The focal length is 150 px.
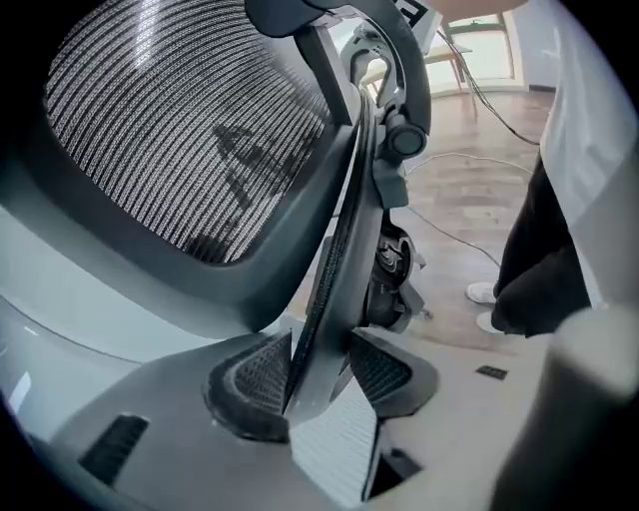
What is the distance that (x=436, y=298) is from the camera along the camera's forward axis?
0.809m

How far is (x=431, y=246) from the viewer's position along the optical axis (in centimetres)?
93.0

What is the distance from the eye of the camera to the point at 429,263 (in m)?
0.905

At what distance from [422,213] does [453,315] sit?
2.576ft

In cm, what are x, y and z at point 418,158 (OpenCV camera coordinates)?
(101.2, -98.1, 122.0)

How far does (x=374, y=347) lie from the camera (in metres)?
0.080

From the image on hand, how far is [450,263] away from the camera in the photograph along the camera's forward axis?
814 millimetres

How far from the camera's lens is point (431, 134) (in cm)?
119.9

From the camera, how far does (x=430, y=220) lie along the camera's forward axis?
0.988 metres

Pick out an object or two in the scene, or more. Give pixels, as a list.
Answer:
- backrest (191, 131)

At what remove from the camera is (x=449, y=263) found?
81.9 cm

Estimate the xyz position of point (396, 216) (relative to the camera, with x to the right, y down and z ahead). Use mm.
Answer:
(658, -325, 1181)
